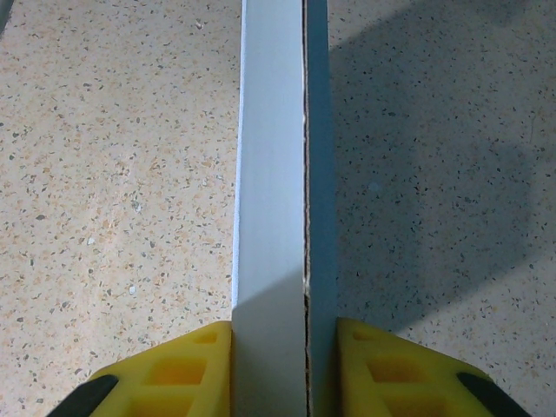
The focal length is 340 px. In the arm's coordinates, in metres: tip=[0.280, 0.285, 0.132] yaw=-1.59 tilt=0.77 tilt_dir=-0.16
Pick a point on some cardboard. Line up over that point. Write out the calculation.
Cardboard: at (284, 238)
Where the gripper would land: (284, 338)
Offset right in the picture ≈ -0.001 m
Offset up in the picture ≈ 0.024 m
Picture right, in the arm's axes = (cos(yaw), sin(yaw)) = (cos(-1.59), sin(-1.59)) = (-0.019, -1.000)
Picture up, in the arm's axes = (-sin(yaw), cos(yaw)) = (1.000, -0.019)
Move = offset right * picture right + offset up * picture up = -0.001 * (-0.019, -1.000) + 0.024 * (1.000, -0.019) = (0.024, 0.001) m
Target = tip + move = (0.280, 0.285) + (0.024, 0.001) = (0.304, 0.286) m
Distance to move = sqrt(0.024^2 + 0.001^2) = 0.024 m
Lined up to begin with (within 0.02 m)? 0.024 >= 0.02, so no
